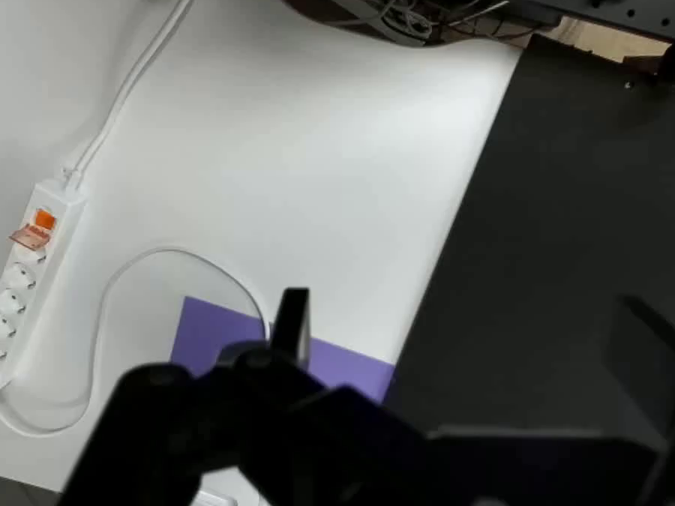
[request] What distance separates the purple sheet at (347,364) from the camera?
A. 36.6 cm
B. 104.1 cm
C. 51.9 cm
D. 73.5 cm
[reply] D.
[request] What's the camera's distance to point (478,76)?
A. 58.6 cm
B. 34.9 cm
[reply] A.
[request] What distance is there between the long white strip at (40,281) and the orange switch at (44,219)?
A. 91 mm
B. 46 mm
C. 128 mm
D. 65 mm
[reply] A.
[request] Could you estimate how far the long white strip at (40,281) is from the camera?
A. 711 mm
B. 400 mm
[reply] A.
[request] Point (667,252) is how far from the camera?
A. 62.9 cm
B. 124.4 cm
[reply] A.
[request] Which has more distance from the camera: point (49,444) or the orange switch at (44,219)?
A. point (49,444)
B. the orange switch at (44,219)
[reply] A.
